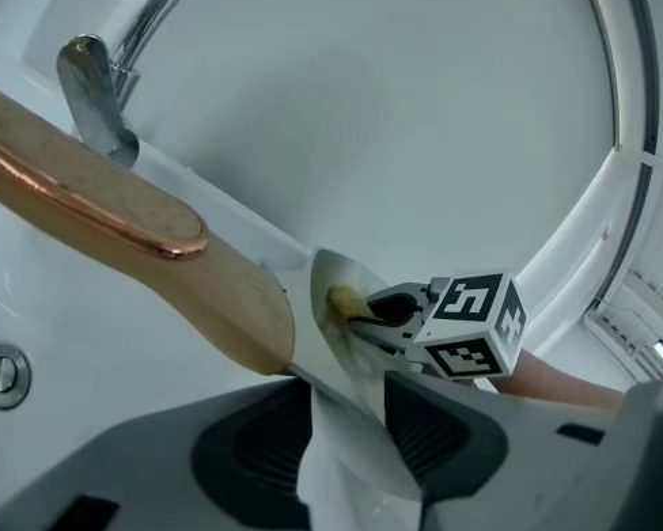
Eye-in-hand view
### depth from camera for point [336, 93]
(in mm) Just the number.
298

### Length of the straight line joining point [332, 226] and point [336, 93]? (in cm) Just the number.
25.4

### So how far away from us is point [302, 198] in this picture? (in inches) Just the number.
15.3

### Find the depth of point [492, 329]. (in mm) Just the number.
108

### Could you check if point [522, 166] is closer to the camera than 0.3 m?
no

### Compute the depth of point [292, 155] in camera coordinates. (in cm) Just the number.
34.2

